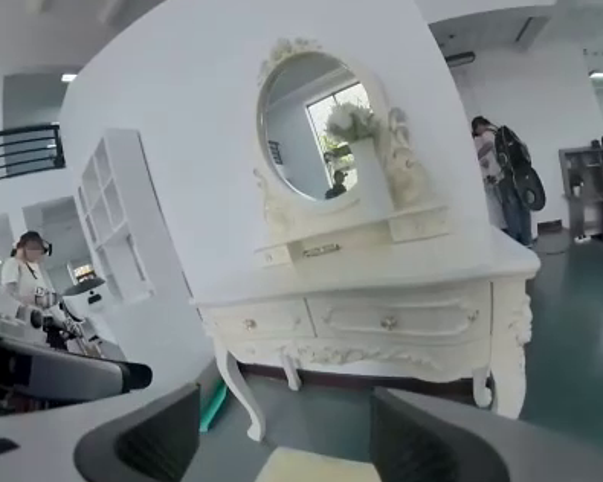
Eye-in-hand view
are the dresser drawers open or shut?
shut
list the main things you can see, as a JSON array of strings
["dressing table", "oval mirror", "white flowers", "white vase", "white shelf unit", "person on the left", "person with a black backpack", "gripper jaws"]
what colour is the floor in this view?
dark grey-green
does the point at column 174, row 260 sit further than 3 metres away from the lens
no
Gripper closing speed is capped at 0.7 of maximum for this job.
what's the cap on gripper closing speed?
The gripper closing speed is capped at 0.7 of maximum.
Work out how far the table at column 367, row 310 is from the camera's viewpoint.
The depth is 0.464 metres.
